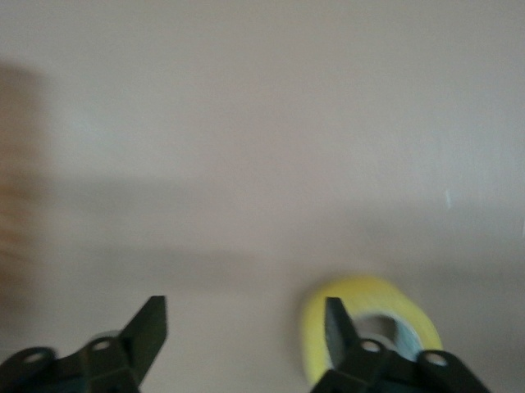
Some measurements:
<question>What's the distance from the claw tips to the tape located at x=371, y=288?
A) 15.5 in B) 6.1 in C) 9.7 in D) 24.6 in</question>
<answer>B)</answer>
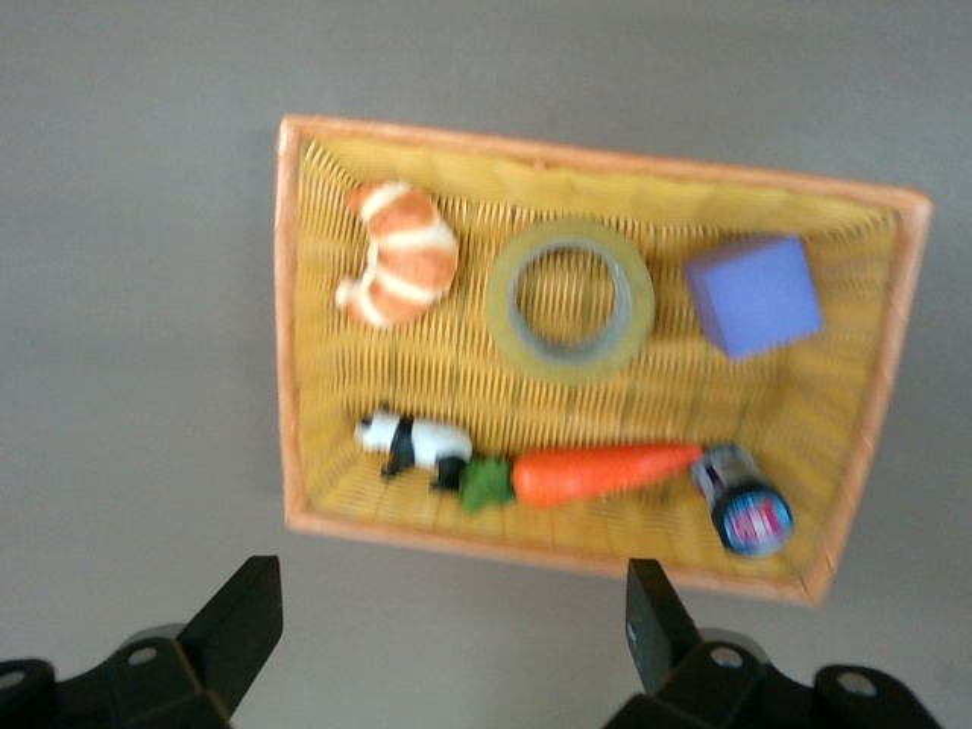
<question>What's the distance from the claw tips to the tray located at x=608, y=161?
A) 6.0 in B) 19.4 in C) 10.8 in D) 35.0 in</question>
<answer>C)</answer>
